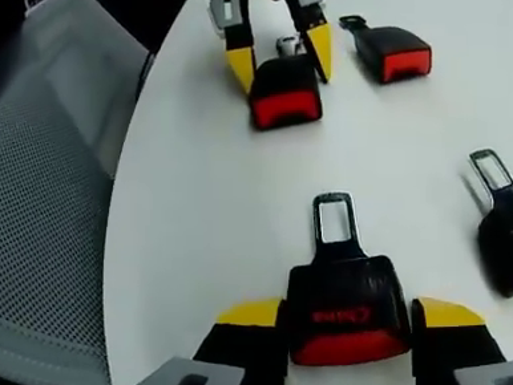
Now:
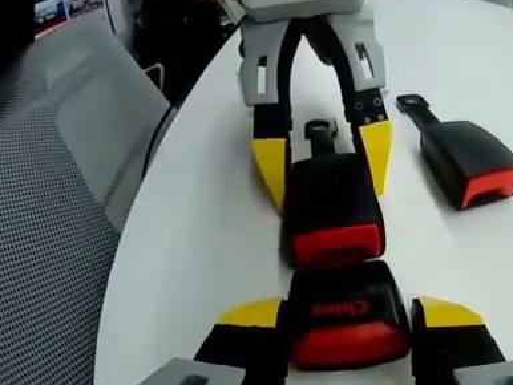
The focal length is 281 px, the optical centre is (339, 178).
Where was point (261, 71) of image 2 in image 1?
[226, 4]
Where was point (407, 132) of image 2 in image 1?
[346, 41]
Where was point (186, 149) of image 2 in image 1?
[167, 80]
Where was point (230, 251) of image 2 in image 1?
[211, 133]
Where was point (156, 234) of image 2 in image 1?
[150, 140]
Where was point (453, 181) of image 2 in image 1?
[376, 61]
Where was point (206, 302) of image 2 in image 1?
[195, 169]
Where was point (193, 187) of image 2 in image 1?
[177, 102]
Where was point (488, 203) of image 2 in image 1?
[408, 79]
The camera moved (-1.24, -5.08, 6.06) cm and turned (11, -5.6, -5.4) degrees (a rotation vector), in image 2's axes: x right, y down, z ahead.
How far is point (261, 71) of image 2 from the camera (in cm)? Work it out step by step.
In image 1: (226, 4)
Lens distortion: too large to triangulate
Depth by eye ≈ 16.7 cm
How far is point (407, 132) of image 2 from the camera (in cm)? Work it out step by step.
In image 1: (346, 41)
Lens distortion: too large to triangulate
Depth by eye ≈ 24.6 cm
